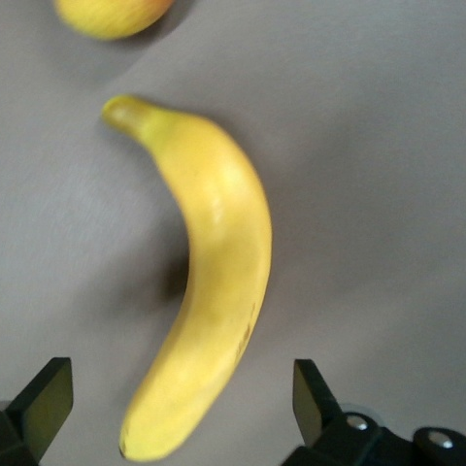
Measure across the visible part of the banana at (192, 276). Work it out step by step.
Actual size ~ 15.2 cm
Opposite edges: (183, 113), (200, 419)
Apparent size = sqrt((200 - 183)**2 + (419 - 113)**2) = 306 px
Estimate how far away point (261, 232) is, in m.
0.17
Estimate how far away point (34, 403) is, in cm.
11.8
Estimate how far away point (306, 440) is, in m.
0.13
